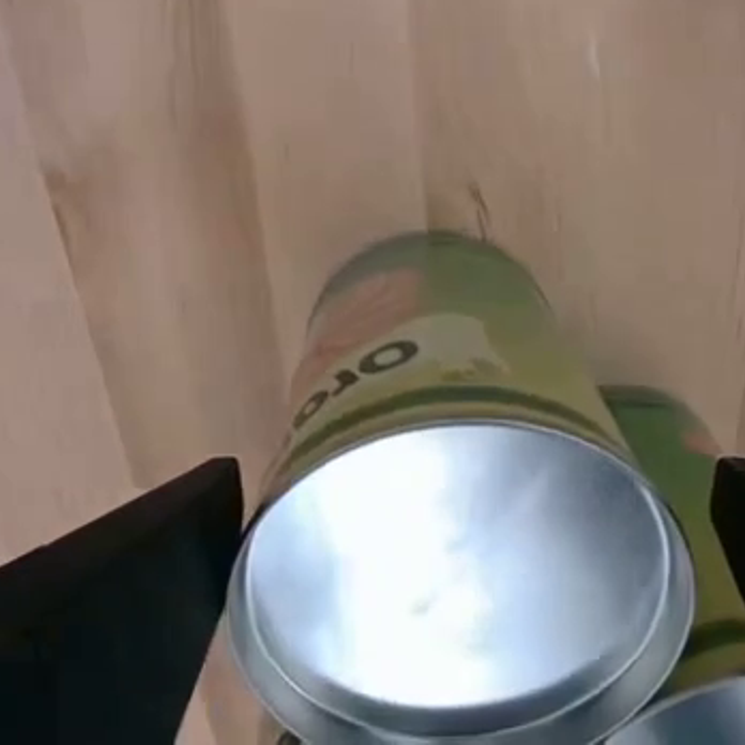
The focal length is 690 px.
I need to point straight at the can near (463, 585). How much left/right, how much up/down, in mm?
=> left by 5 mm / down by 11 mm
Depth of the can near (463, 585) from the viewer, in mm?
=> ~103 mm
